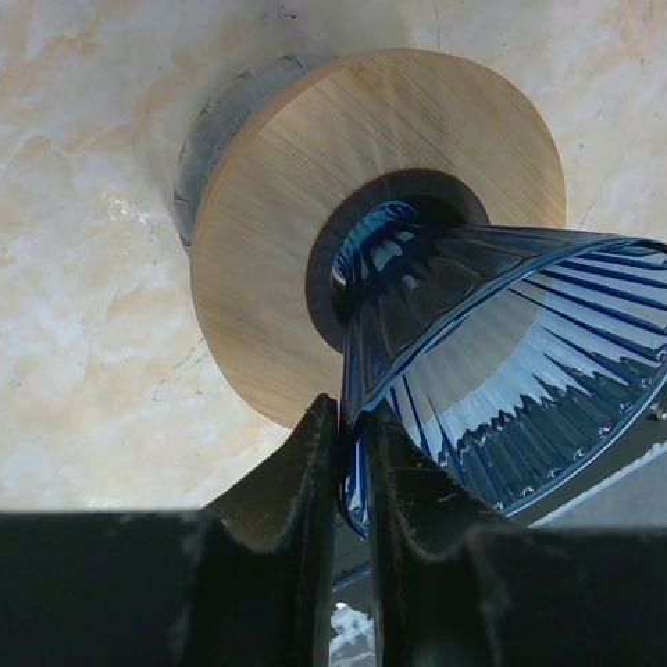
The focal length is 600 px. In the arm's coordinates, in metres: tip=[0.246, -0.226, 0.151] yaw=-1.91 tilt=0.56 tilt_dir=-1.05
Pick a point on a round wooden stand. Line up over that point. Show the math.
Round wooden stand: pixel (388, 111)
Spot straight below the gripper: (309, 353)
Error right in the picture ≈ 0.022 m
Error up in the picture ≈ 0.066 m
Picture right, in the arm's axes = (cos(yaw), sin(yaw)) = (cos(-1.91), sin(-1.91)) = (-0.333, -0.943)
Picture up, in the arm's axes = (-sin(yaw), cos(yaw)) = (0.943, -0.333)
Move = error right * picture right + error up * picture up = 0.022 * (-0.333, -0.943) + 0.066 * (0.943, -0.333) = (0.055, -0.043) m
Target = tip + move = (0.246, -0.226) + (0.055, -0.043) = (0.301, -0.269) m
Distance to move = sqrt(0.055^2 + (-0.043)^2) = 0.070 m
Already lined up (within 0.02 m)? 0.070 >= 0.02, so no
